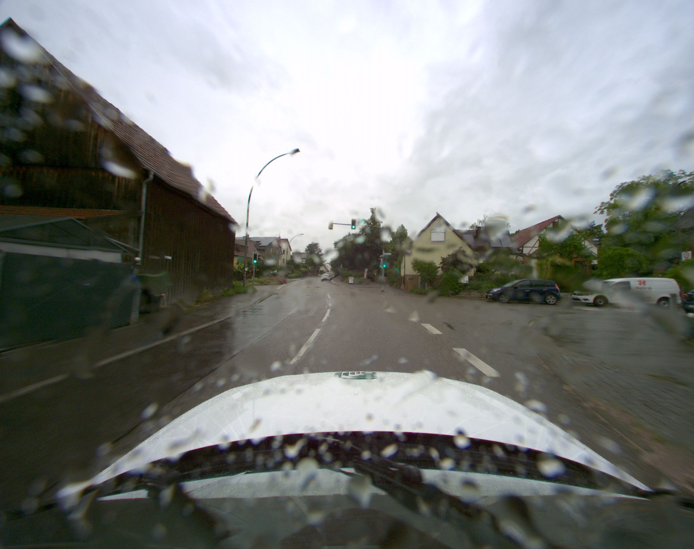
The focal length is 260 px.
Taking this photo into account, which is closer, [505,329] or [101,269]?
[101,269]

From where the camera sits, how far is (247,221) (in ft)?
60.7

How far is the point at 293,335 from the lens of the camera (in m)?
6.63

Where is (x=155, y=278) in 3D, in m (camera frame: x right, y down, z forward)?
(-7.63, 0.19, 10.11)

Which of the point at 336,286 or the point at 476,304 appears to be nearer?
the point at 476,304

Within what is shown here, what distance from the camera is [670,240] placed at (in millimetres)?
22666

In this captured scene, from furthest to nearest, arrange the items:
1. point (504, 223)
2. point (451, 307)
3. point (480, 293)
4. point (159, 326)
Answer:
point (504, 223) → point (480, 293) → point (451, 307) → point (159, 326)

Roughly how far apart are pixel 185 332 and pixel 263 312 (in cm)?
385

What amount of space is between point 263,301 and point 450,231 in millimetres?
20135

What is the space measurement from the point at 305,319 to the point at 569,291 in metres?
20.5

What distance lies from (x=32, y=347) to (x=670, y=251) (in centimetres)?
3881

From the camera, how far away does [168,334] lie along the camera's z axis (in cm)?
650

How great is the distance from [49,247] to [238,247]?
4601 cm

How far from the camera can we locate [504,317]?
9750 mm

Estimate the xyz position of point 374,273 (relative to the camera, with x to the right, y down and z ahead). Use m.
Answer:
(4.23, 0.08, 48.48)

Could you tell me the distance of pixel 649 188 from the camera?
116 feet

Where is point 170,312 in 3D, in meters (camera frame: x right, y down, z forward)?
(-6.50, 1.42, 9.33)

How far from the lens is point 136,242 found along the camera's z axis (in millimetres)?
9198

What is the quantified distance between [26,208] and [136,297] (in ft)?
18.5

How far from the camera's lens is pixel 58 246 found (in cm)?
538

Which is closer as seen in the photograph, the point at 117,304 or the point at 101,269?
the point at 101,269

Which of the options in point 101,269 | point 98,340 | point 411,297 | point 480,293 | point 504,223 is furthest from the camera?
point 504,223

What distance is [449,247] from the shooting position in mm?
26426
